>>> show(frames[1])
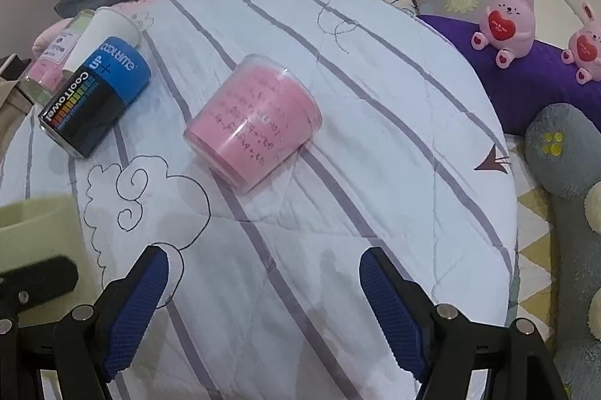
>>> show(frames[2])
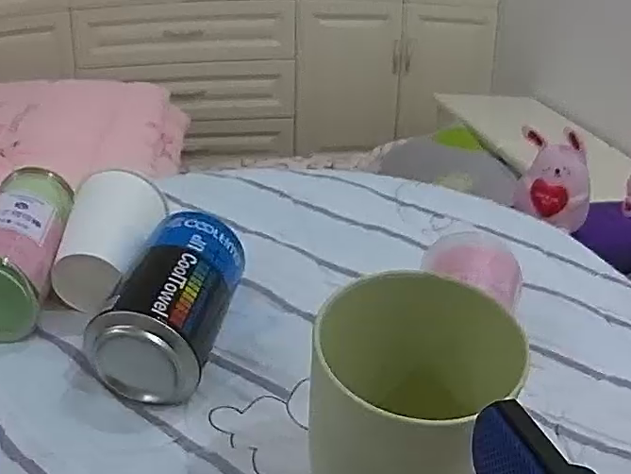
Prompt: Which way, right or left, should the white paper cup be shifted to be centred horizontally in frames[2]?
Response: right

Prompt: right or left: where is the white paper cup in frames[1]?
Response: left

